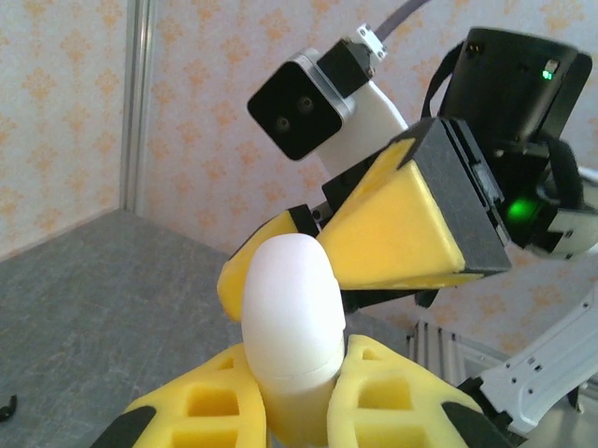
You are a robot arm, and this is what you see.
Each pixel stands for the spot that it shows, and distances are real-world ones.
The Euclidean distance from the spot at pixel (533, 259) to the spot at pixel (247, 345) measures 29.3 inches.
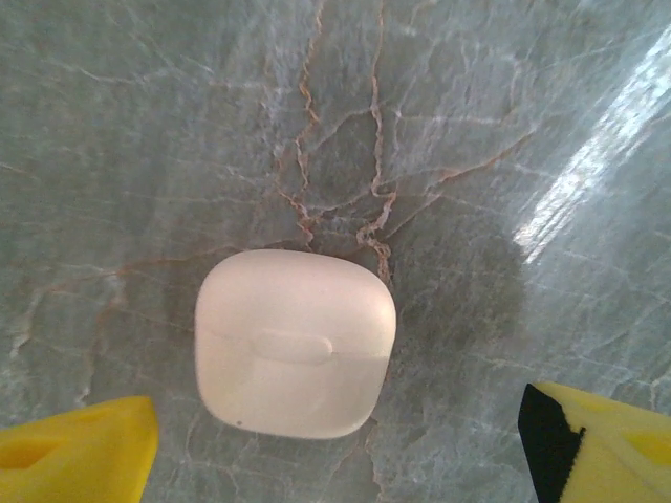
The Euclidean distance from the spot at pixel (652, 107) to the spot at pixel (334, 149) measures 2.8 inches.
